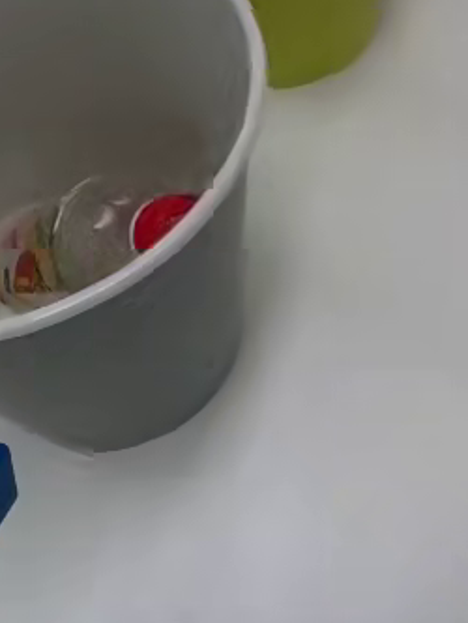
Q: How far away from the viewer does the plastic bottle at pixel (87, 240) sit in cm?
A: 44.4 cm
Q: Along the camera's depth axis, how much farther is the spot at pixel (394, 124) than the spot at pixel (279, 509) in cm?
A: 10.0 cm
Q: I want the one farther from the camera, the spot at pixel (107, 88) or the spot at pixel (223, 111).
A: the spot at pixel (107, 88)
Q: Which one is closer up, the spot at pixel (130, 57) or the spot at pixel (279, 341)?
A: the spot at pixel (130, 57)
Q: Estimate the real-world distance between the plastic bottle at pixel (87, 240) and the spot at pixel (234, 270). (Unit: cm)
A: 14.0 cm
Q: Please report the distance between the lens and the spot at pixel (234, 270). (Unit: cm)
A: 33.7 cm
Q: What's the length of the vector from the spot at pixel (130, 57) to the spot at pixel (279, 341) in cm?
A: 19.3 cm
